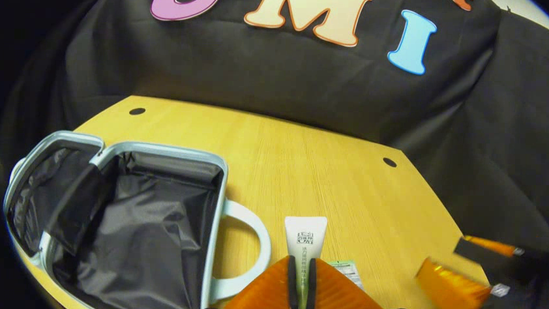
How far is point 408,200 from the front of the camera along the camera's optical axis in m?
0.435

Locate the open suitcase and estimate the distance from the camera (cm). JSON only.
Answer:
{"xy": [130, 228], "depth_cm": 22.5}

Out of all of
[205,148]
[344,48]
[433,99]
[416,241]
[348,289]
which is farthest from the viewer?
[433,99]

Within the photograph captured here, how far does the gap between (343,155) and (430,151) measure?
458 millimetres

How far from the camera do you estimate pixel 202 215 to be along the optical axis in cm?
28.2

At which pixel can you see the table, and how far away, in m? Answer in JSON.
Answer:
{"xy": [319, 163], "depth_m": 0.499}

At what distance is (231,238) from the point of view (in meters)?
0.268

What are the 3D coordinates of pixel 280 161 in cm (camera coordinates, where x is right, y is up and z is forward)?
(1.2, -1.7, 47.1)

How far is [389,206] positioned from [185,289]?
0.433 metres

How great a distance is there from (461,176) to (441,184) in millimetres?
103

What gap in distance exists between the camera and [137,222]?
0.777 ft

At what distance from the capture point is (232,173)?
15.71 inches

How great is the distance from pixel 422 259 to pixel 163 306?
430 millimetres

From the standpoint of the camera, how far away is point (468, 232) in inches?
26.59

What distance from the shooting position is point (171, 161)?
30.7 cm

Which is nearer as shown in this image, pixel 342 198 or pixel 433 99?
pixel 342 198

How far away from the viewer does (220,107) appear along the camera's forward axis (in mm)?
657

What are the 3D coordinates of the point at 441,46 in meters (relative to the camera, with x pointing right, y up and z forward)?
(0.585, 0.491, 0.488)

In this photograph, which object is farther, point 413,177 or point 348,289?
point 413,177
